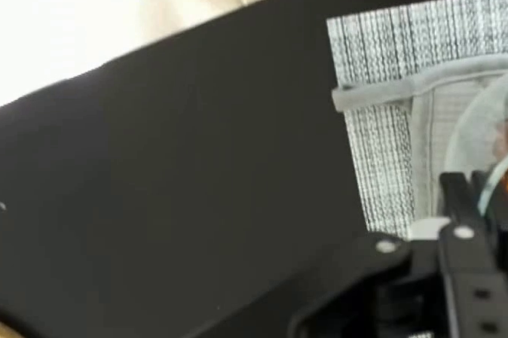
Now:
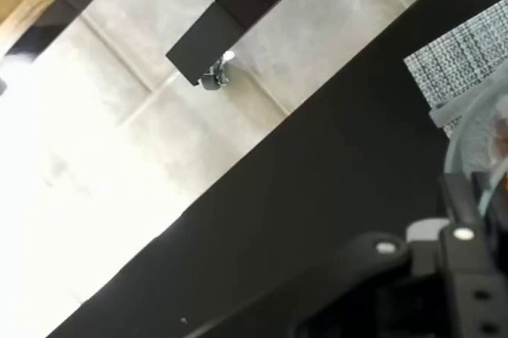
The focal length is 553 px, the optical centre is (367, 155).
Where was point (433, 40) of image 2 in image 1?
[366, 11]
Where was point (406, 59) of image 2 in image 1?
[329, 22]
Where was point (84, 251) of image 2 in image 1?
out of view
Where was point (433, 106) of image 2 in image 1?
[341, 85]
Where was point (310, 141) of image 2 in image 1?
[194, 69]
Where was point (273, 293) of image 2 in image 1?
on the gripper
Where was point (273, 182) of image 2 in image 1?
[140, 98]
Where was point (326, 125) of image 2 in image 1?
[218, 58]
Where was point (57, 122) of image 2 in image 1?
out of view
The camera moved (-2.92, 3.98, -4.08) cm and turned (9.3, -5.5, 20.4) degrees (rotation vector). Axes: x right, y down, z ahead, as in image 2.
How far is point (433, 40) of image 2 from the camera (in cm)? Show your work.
In image 1: (366, 11)
Lens distortion: small
Without the rotation = (366, 11) rotated by (-9.3, 5.5, -20.4) degrees = (384, 102)
Parallax in y = 102 - 40 = 62 px
Pixels from centre = 102 - 155 = -53 px
Depth = (focal length · move down - pixels from centre · move ahead) / parallax = (553 · 3.98 - (-53) · (-4.08)) / 62 = (2200.94 - 216.24) / 62 = 1984.7 / 62 = 32.0 cm
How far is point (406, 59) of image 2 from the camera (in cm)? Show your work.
In image 1: (329, 22)
Lens distortion: small
Without the rotation = (329, 22) rotated by (-9.3, 5.5, -20.4) degrees = (354, 124)
Parallax in y = 124 - 59 = 65 px
Pixels from centre = 124 - 155 = -31 px
Depth = (focal length · move down - pixels from centre · move ahead) / parallax = (553 · 3.98 - (-31) · (-4.08)) / 65 = (2200.94 - 126.48) / 65 = 2074.46 / 65 = 31.9 cm
